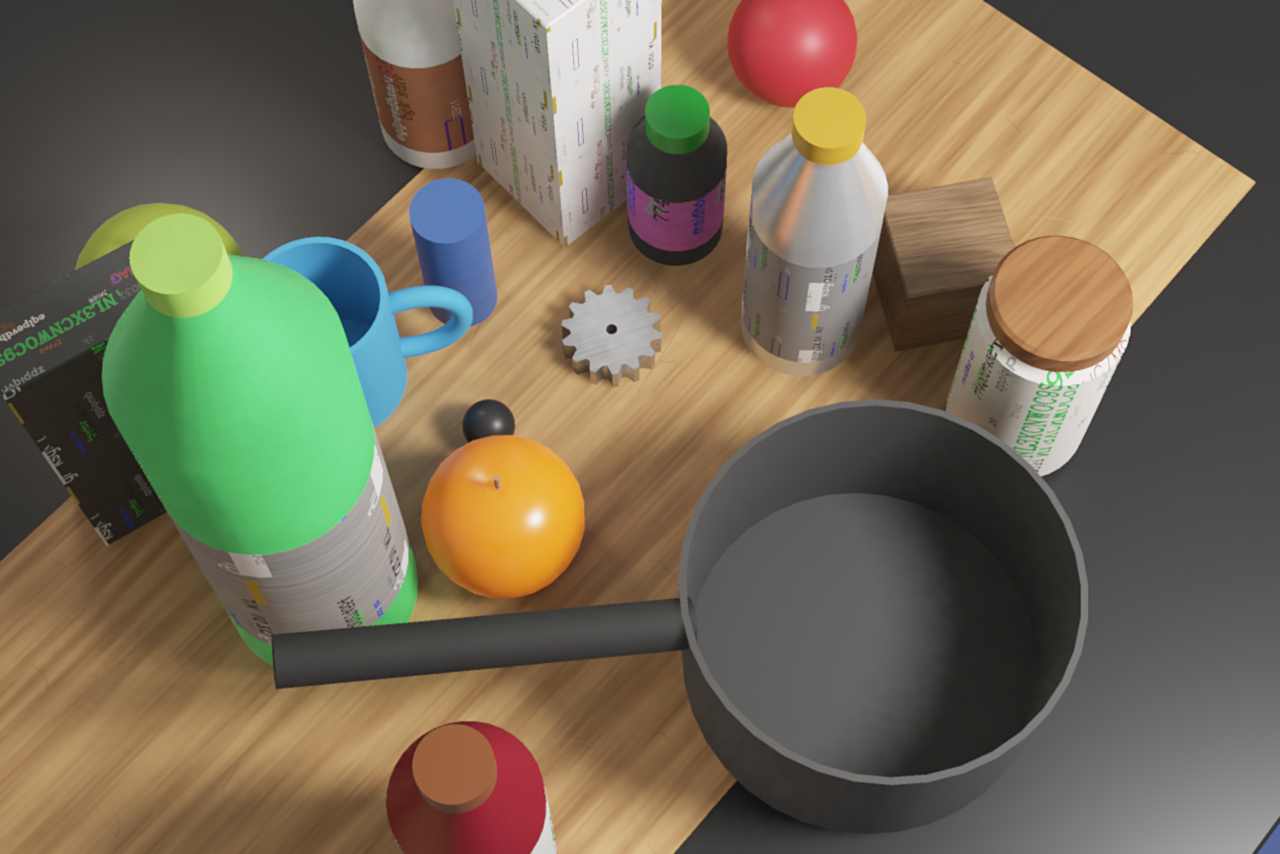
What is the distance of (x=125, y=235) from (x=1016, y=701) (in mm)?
462

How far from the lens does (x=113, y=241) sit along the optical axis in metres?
0.907

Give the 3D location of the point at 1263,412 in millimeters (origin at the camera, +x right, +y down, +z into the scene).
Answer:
(303, -7, 950)

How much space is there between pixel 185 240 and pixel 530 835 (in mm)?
268

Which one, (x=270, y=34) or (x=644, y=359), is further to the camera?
(x=270, y=34)

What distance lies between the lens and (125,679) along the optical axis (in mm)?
896

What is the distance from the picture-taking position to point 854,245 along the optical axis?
2.793 ft

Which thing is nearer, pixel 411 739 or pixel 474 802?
pixel 474 802

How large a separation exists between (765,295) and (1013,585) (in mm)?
177

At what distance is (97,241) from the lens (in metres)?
0.913

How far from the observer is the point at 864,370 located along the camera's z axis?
37.78 inches

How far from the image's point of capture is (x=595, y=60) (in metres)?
0.873

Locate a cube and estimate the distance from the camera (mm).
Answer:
(938, 259), 921 mm

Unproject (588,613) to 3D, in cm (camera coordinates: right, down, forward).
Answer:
(-2.1, 7.6, 80.1)

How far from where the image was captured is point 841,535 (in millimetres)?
919

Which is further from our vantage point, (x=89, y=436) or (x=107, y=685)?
(x=107, y=685)

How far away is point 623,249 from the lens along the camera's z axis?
0.989 metres

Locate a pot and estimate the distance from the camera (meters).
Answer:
(822, 617), 0.902 meters

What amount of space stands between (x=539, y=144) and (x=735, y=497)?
19.4 cm
